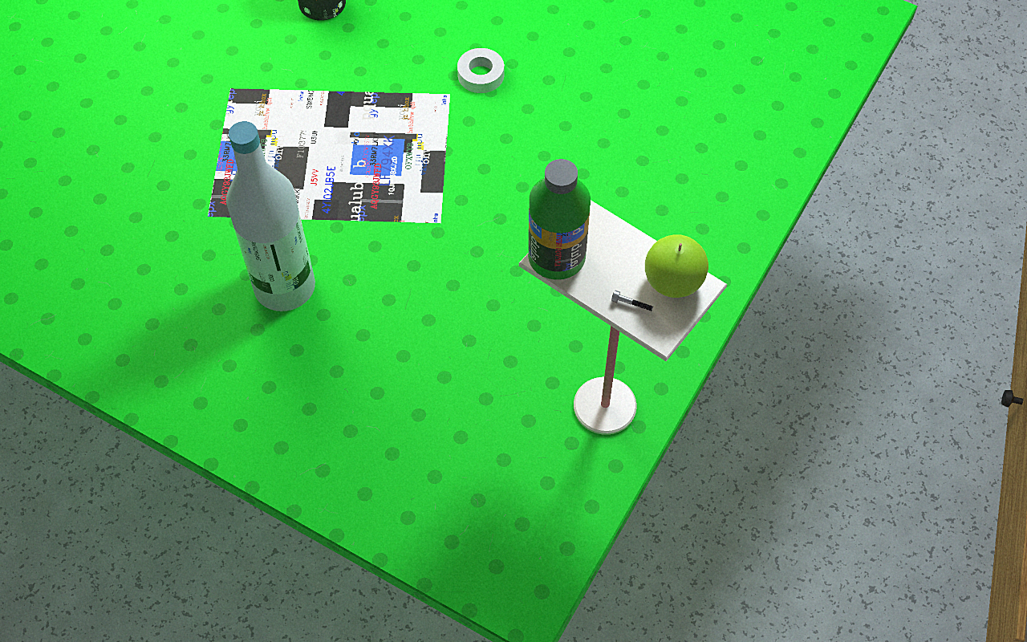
the bottle at [268, 225] depth value:
151 cm
the spot at [459, 79] range from camera:
184 cm
the spot at [738, 467] camera depth:
251 cm
Distance (the bottle at [268, 225], the spot at [620, 393]):
45 cm
